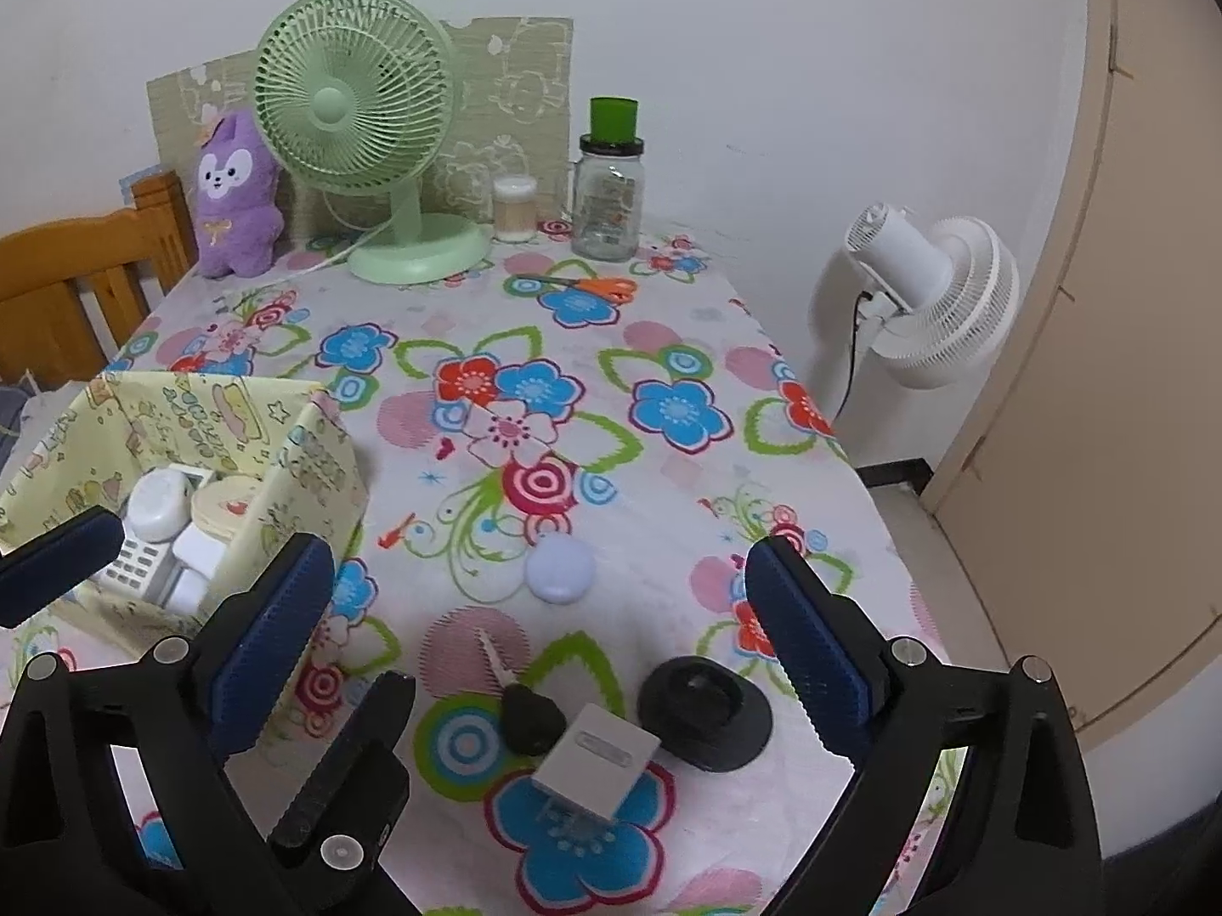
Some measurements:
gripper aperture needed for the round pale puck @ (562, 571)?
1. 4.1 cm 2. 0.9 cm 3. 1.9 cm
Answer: 1
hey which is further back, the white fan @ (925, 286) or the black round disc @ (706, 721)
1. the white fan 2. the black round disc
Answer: 1
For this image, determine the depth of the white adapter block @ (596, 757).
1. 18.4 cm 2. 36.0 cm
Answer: 1
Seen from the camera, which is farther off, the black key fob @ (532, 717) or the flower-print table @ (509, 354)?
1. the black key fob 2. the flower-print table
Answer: 2
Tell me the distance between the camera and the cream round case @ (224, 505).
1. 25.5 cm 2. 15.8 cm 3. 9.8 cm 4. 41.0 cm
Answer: 1
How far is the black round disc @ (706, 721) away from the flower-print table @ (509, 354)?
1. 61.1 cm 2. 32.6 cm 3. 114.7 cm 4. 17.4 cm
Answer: 2
